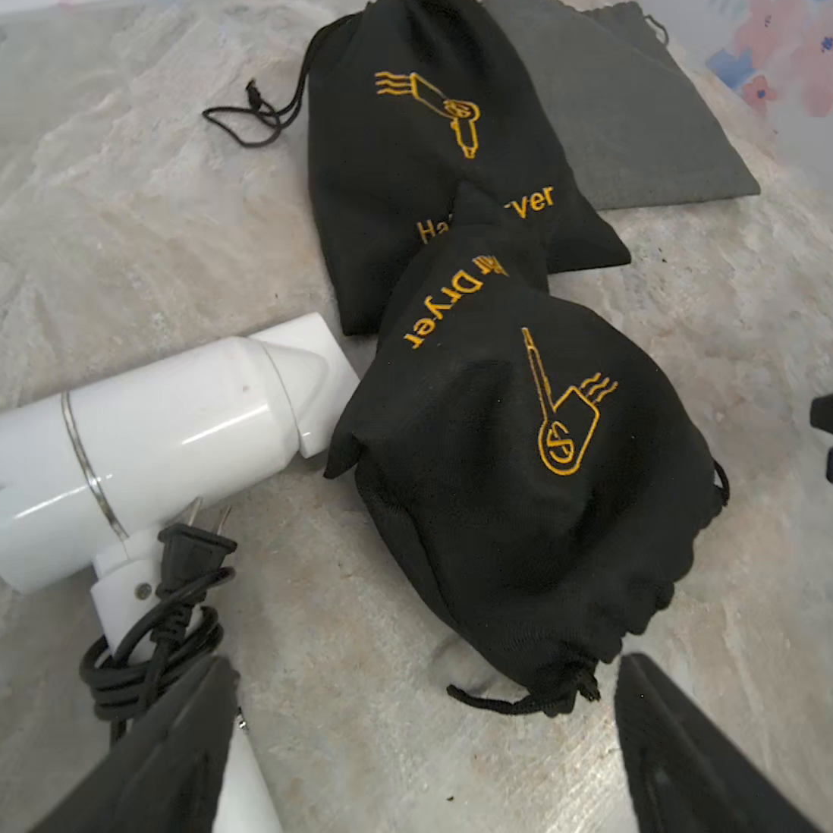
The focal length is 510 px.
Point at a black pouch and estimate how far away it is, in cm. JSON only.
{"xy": [429, 117], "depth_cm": 30.1}
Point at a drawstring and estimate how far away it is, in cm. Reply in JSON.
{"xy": [278, 120], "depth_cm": 36.7}
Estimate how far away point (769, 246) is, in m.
0.45
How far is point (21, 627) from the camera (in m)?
0.22
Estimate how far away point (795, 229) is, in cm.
46.8
